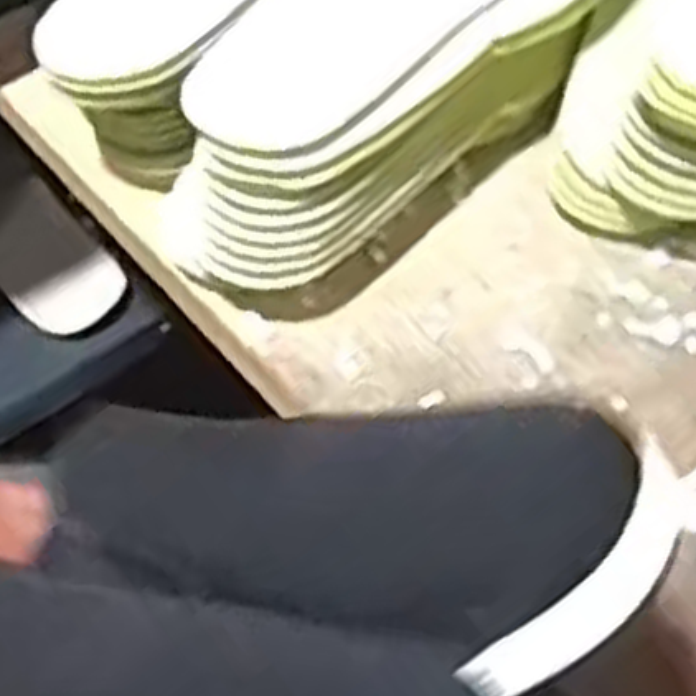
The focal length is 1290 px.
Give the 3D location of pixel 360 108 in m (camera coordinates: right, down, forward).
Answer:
(0.004, -0.088, 0.484)

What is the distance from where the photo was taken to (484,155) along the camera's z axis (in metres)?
0.573

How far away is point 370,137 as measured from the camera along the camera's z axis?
18.93 inches

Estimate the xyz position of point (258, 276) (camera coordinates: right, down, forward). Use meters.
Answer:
(-0.035, -0.027, 0.496)

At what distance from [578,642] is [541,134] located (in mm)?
348

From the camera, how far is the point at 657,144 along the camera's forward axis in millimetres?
498

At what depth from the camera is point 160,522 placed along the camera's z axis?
1.000ft

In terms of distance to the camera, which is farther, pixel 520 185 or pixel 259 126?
pixel 520 185

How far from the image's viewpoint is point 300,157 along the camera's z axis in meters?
0.475

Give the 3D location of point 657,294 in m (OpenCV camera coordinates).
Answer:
(0.123, -0.021, 0.522)

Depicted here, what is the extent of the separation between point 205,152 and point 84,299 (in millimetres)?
322

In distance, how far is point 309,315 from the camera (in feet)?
1.714

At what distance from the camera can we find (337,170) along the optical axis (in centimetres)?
48.0

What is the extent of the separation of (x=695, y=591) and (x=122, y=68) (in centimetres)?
28.5

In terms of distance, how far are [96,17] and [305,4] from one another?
0.082 meters

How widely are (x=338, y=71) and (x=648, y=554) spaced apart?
27.2 cm

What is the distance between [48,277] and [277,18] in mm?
336

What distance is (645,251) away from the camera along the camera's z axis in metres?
0.538

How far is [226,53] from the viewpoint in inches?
19.59
